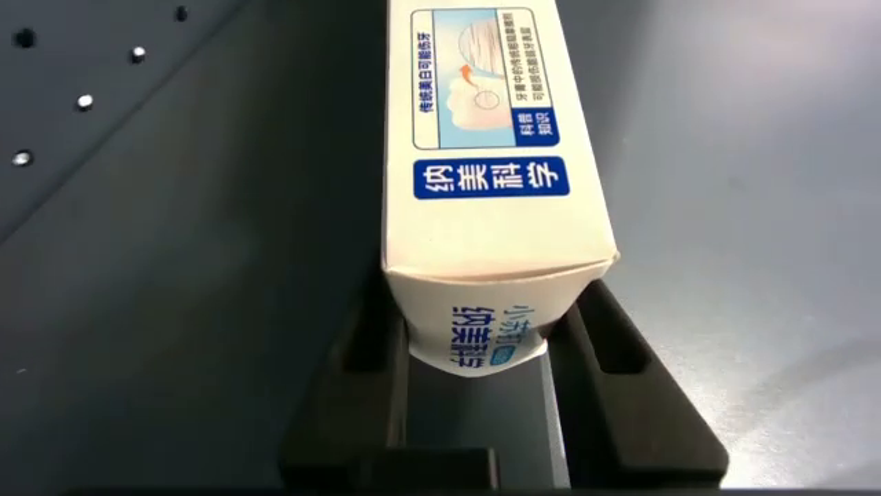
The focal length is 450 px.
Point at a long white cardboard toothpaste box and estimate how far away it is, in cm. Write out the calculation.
Pixel: (500, 241)
Opposite edges: (384, 188), (600, 188)
Size in the image = 600 − 384 = 216 px
Actual size ≈ 3.9 cm
Distance = focal length × actual size ÷ size in the image = 450 × 3.9 ÷ 216 = 8.1 cm
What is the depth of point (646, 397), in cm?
7.2
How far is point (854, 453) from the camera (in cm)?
11.7
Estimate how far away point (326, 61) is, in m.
0.189
